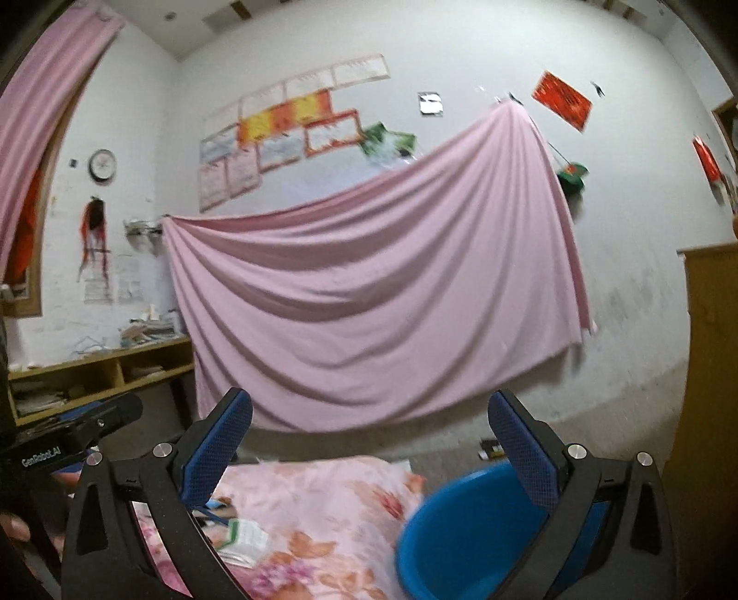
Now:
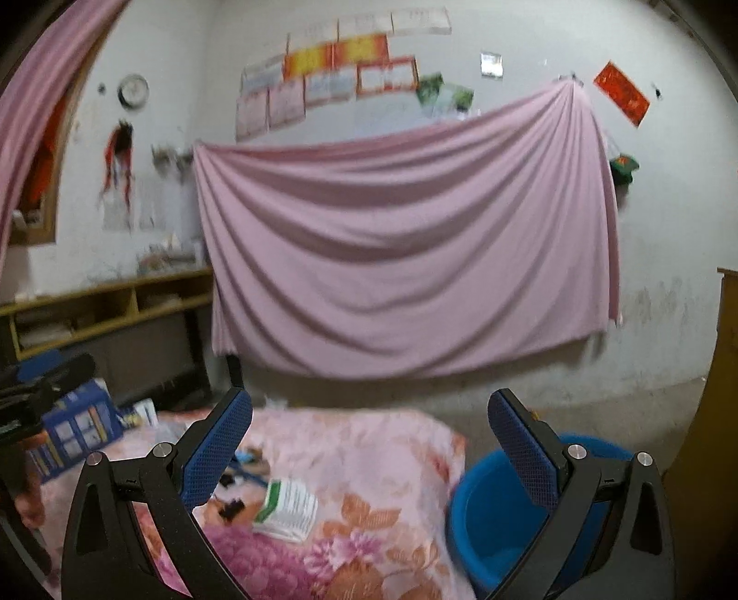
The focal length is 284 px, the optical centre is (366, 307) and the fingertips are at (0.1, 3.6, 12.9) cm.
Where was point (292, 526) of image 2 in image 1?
[246, 556]
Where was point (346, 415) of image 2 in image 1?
[304, 465]
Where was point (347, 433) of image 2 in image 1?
[301, 480]
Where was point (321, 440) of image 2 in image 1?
[280, 488]
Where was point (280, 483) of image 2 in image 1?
[238, 523]
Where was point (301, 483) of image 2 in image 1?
[255, 523]
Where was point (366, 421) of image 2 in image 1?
[320, 469]
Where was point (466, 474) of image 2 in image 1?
[419, 510]
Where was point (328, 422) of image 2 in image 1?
[286, 472]
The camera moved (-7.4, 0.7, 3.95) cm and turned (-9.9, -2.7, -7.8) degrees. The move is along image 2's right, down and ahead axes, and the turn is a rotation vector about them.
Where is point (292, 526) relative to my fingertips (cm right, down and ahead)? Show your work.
Match in image 1: (246, 556)
Lens distortion: too large to triangulate
Depth by eye ≈ 17.9 cm
Right of the camera ≈ -6.2 cm
Down from the camera ≈ 18.3 cm
Offset = (right, down, depth) - fingertips = (-6.2, 18.3, 17.9) - (0.1, 3.6, 12.9) = (-6.3, 14.7, 5.0) cm
Would closing now pinch that exact spot? no
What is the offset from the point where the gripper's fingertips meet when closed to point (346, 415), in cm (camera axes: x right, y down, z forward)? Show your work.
Match in image 1: (304, 465)
Lens distortion: too large to triangulate
Depth by eye ≈ 36.0 cm
Right of the camera ≈ -2.6 cm
Down from the camera ≈ 14.4 cm
Offset = (right, down, depth) - fingertips = (-2.6, 14.4, 36.0) - (0.1, 3.6, 12.9) = (-2.7, 10.8, 23.1) cm
Would closing now pinch that exact spot? no
